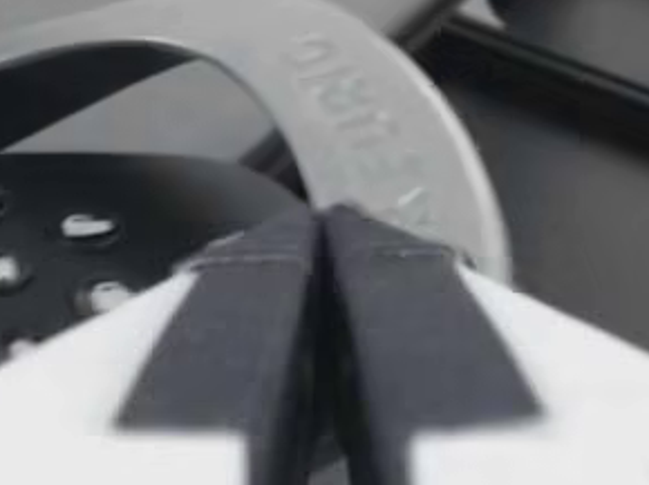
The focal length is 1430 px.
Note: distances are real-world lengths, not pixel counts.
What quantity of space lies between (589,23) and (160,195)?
0.540m

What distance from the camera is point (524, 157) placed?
2.163 feet

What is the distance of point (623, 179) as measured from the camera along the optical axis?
0.652 metres

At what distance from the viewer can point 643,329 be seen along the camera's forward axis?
1.926 ft

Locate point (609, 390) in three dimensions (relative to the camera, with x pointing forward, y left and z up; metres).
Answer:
(0.076, -0.015, -0.008)

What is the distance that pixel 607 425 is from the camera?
0.071m

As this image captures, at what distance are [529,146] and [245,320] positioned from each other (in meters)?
0.586

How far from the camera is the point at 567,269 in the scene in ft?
1.992

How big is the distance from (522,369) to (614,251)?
55.0 centimetres

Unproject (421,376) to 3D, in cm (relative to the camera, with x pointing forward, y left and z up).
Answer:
(7.9, -0.5, -0.7)

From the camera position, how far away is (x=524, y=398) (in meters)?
0.074

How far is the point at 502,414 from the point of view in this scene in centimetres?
7.2

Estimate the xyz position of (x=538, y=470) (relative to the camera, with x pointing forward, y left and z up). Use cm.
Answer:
(6.6, -1.0, -1.0)

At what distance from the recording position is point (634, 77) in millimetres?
681

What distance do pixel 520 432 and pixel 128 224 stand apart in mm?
141

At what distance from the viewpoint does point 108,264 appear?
19.9 cm
